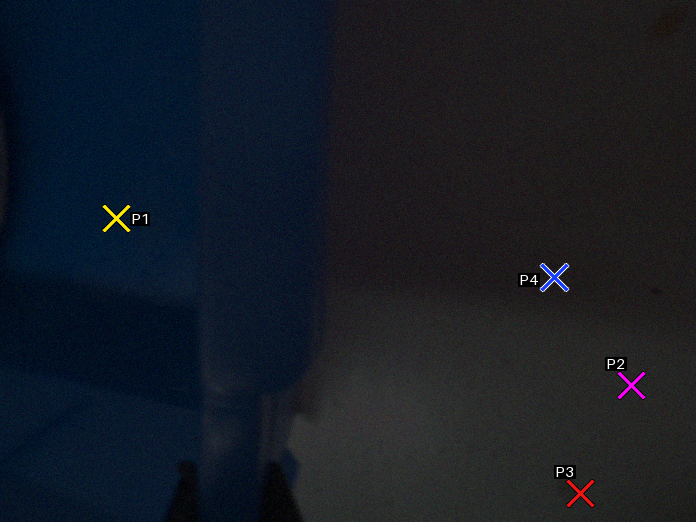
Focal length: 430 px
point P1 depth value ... 163 millimeters
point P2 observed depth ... 161 millimeters
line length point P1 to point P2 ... 189 millimeters
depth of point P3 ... 168 millimeters
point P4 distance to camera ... 157 millimeters
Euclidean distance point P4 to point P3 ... 69 millimeters
